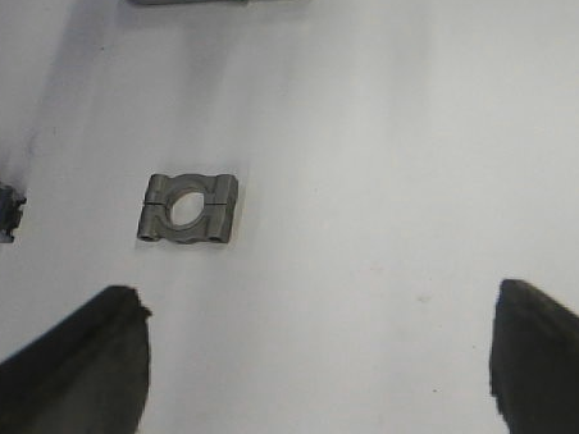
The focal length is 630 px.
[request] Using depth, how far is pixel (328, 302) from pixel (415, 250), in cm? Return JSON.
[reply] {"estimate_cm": 5.1}
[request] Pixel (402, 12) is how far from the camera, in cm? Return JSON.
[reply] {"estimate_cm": 37.9}
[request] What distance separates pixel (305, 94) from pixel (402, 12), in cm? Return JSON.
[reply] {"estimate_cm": 7.9}
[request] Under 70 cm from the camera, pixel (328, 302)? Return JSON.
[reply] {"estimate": true}
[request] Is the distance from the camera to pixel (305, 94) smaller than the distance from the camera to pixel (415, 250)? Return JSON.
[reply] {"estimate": false}
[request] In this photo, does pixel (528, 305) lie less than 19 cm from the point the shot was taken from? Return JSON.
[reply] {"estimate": true}
